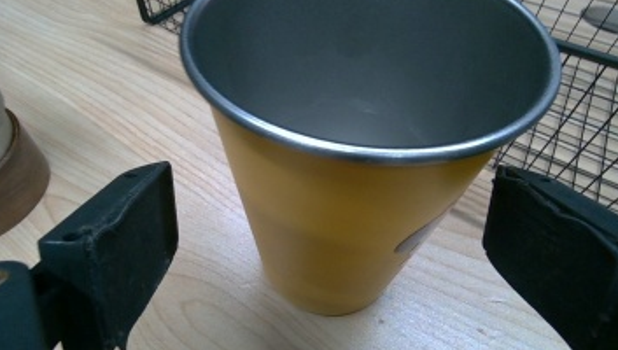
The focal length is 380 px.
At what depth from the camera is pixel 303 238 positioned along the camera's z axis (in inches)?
3.98

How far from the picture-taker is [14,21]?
29.1cm

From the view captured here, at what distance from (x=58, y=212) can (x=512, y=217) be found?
0.195m

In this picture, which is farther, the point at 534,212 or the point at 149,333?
the point at 149,333

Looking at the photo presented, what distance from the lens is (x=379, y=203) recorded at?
0.080 m

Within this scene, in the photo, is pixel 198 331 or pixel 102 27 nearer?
pixel 198 331

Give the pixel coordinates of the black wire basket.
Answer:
(611, 118)

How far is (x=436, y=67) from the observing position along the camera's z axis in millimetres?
125

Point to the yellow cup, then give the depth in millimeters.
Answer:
(349,214), 84 millimeters

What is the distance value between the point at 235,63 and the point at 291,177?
2.00 inches

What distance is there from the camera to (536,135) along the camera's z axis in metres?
0.229

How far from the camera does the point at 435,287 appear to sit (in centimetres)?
16.8

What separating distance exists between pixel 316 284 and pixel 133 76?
202 millimetres

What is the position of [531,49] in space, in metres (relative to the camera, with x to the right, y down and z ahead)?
(0.054, -0.030, 0.093)

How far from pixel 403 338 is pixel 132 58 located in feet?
0.812

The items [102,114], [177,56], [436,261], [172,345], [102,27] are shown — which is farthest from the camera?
[102,27]

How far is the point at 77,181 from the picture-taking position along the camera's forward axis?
0.196 m

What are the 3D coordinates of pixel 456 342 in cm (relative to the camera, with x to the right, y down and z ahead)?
(5.9, 6.7, 15.5)

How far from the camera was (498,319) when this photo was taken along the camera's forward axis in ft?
0.528
